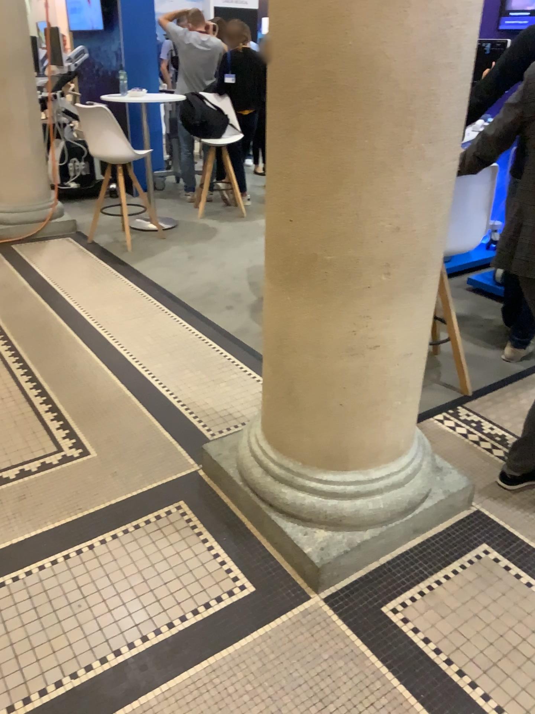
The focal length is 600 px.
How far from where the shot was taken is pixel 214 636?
166cm

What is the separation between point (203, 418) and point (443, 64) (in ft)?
5.62

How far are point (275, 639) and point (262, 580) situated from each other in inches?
8.3

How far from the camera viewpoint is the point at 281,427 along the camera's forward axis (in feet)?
6.33

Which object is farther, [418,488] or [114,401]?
[114,401]

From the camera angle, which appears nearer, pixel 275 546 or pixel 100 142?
pixel 275 546

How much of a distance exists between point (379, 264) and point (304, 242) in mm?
210

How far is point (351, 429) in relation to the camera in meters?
1.82

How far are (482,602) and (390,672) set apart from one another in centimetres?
39

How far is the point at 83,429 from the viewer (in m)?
2.54

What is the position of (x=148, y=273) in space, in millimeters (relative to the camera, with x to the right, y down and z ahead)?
(-875, -590, 4316)

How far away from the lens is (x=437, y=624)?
1704 millimetres

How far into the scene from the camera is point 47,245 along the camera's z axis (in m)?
4.91

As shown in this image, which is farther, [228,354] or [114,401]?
[228,354]

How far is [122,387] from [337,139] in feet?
5.87

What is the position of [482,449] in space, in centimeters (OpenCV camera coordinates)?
(88, 39, 246)

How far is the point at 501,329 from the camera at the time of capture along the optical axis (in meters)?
3.36

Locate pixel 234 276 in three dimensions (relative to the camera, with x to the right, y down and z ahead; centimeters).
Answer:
(-25, -56, 426)

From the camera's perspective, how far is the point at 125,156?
180 inches

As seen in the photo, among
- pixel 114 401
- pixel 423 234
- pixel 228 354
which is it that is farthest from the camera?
pixel 228 354

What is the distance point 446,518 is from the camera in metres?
2.09

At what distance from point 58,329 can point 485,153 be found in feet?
8.14

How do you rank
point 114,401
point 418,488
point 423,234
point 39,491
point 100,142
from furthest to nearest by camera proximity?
1. point 100,142
2. point 114,401
3. point 39,491
4. point 418,488
5. point 423,234
